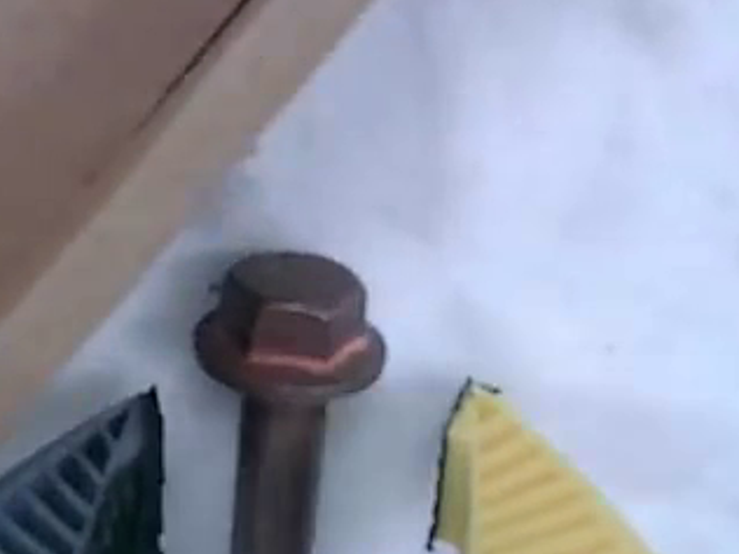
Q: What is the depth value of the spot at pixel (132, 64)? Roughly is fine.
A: 13 centimeters
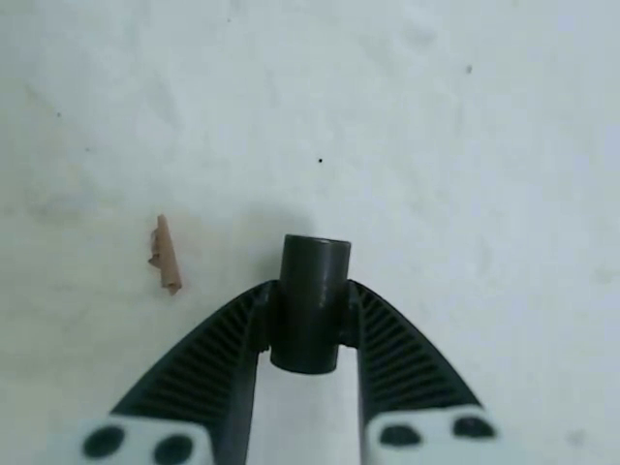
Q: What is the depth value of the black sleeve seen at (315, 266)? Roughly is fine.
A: 11 centimeters
